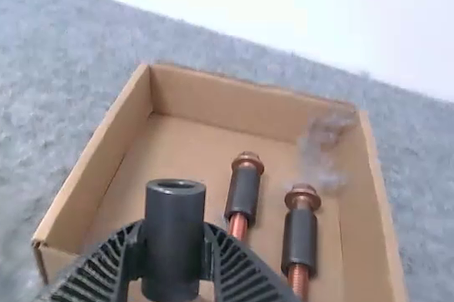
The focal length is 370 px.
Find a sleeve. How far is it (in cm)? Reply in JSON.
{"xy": [172, 267], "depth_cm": 11.2}
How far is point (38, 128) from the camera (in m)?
0.264
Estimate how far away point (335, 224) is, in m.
0.234
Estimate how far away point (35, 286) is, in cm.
18.0
